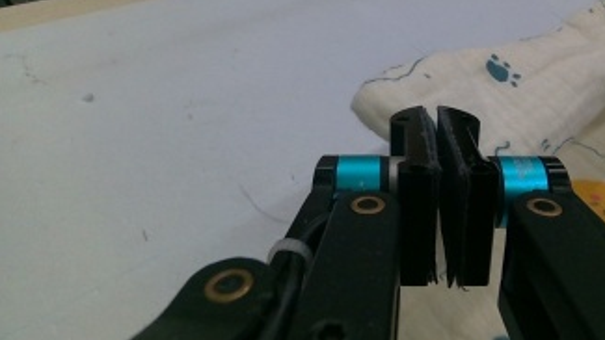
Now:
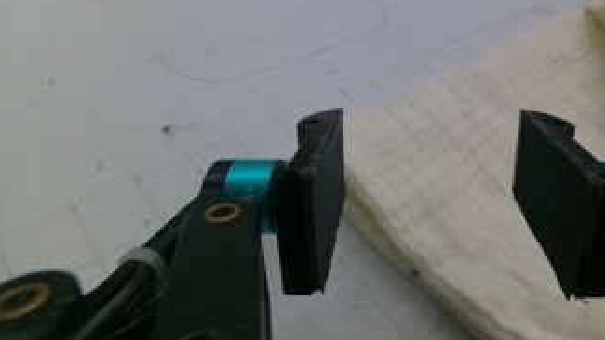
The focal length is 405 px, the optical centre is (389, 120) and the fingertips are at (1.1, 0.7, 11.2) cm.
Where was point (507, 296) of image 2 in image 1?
out of view
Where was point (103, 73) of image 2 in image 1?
[191, 220]
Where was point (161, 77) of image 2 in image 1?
[248, 221]
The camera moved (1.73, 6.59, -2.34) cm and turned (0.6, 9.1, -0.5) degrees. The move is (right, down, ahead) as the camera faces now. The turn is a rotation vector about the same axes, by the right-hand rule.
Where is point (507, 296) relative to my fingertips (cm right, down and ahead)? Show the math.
Match in image 1: out of view, so can't triangulate
Estimated depth ≈ 14.6 cm
Right of the camera = (x - centre x) × depth / focal length = (507 - 389) × 14.6 / 405 = 4.3 cm
Down from the camera = (y - centre y) × depth / focal length = (296 - 120) × 14.6 / 405 = 6.3 cm
Offset = (right, down, depth) - fingertips = (4.3, 6.3, 14.6) - (1.1, 0.7, 11.2) = (3.2, 5.6, 3.4) cm
Is that point where the fingertips would close? no
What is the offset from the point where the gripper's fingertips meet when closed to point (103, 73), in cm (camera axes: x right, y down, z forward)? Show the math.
Match in image 1: (191, 220)
Lens distortion: small
Corrected for the turn = (191, 220) rotated by (-0.6, -9.1, 0.5) degrees = (102, 232)
Disparity in y = 232 - 73 = 159 px
Pixels from centre = 232 - 120 = 112 px
Depth = (focal length × move down - pixels from centre × move ahead) / disparity = (405 × 6.59 - 112 × (-2.34)) / 159 = (2668.95 - (-262.08)) / 159 = 2931.03 / 159 = 18.4 cm
Right of the camera ≈ -13.2 cm
Down from the camera ≈ -2.2 cm
Offset = (right, down, depth) - fingertips = (-13.2, -2.2, 18.4) - (1.1, 0.7, 11.2) = (-14.3, -2.9, 7.2) cm
Is that point where the fingertips would close? no
